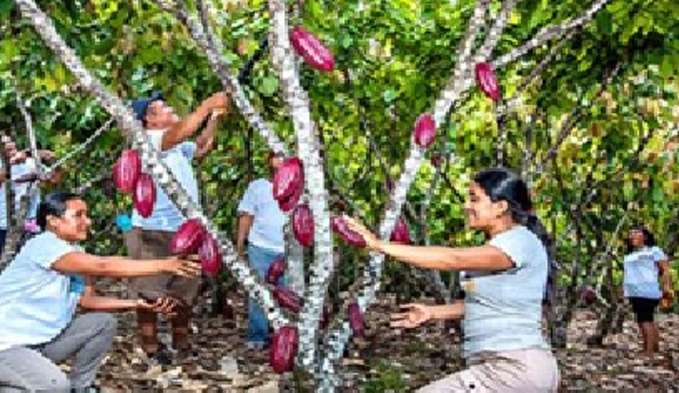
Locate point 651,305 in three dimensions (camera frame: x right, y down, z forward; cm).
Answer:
(220, 77, 667)

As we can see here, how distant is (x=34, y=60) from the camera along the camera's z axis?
17.8 feet

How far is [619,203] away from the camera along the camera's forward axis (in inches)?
311

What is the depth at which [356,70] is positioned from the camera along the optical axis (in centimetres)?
619

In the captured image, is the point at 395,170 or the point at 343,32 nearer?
the point at 343,32

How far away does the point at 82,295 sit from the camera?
3.98 meters

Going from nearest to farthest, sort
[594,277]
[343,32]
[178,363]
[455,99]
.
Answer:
[455,99] → [178,363] → [343,32] → [594,277]

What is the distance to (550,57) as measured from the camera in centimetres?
444

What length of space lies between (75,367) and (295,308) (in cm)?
111

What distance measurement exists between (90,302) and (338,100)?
3.13 metres

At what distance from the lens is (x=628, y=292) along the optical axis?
6.66m

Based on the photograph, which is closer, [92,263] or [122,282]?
[92,263]

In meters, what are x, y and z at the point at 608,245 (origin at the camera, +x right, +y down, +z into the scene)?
(2.02, 0.37, 7.05)

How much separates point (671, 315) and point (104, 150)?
6.67 meters

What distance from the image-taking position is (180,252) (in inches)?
127

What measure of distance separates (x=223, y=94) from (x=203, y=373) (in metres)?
1.73

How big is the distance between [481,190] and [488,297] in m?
0.38

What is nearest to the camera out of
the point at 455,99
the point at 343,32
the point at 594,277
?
the point at 455,99

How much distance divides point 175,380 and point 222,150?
2999mm

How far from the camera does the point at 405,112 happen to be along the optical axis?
663cm

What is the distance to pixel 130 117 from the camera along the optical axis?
122 inches

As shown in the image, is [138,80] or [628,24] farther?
[138,80]

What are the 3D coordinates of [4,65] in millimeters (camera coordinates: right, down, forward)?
(-2373, -924, 6003)
